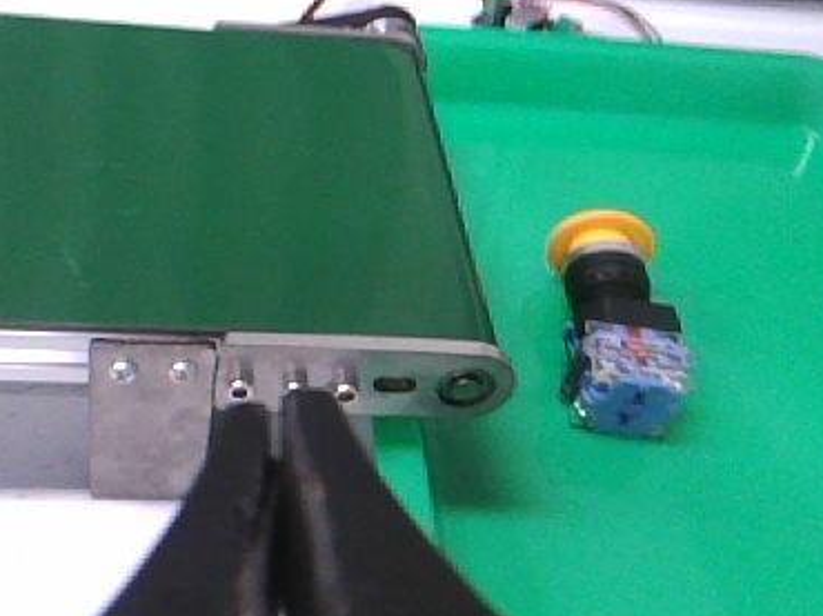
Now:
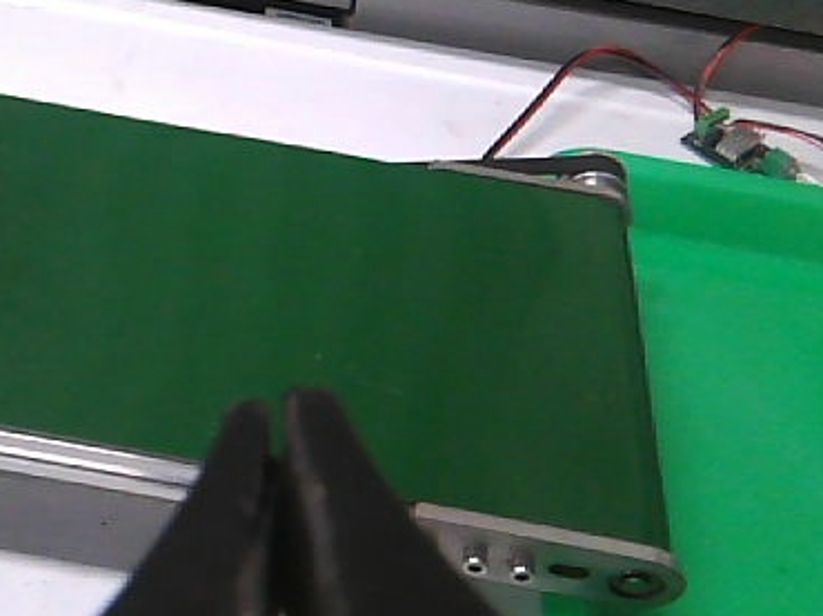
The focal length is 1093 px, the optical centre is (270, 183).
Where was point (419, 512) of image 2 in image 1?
[229, 341]
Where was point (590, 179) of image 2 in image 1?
[380, 26]
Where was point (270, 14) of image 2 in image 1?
out of view
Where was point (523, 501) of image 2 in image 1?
[339, 318]
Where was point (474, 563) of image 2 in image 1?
[294, 392]
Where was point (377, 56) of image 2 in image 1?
out of view
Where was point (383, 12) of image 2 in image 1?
out of view
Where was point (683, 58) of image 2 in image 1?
out of view
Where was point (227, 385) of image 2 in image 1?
out of view
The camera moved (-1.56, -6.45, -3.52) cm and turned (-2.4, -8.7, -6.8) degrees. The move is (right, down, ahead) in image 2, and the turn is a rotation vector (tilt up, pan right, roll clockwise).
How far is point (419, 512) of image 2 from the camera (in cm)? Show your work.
Match in image 1: (229, 341)
Lens distortion: small
With the camera's turn undone = (229, 341) rotated by (2.4, 8.7, 6.8) degrees = (379, 299)
Shift in y = 299 - 512 = -213 px
Pixels from centre = 299 - 183 = 116 px
Depth = (focal length · move down - pixels from centre · move ahead) / shift = (1093 · (-6.45) - 116 · (-3.52)) / (-213) = (-7049.85 - (-408.32)) / (-213) = -6641.53 / (-213) = 31.2 cm
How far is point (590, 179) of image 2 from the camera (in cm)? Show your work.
Match in image 1: (380, 26)
Lens distortion: small
With the camera's turn undone = (380, 26) rotated by (2.4, 8.7, 6.8) degrees = (574, -1)
Shift in y = -1 - 179 = -180 px
Pixels from centre = -1 - 183 = -184 px
Depth = (focal length · move down - pixels from centre · move ahead) / shift = (1093 · (-6.45) - (-184) · (-3.52)) / (-180) = (-7049.85 - 647.68) / (-180) = -7697.53 / (-180) = 42.8 cm
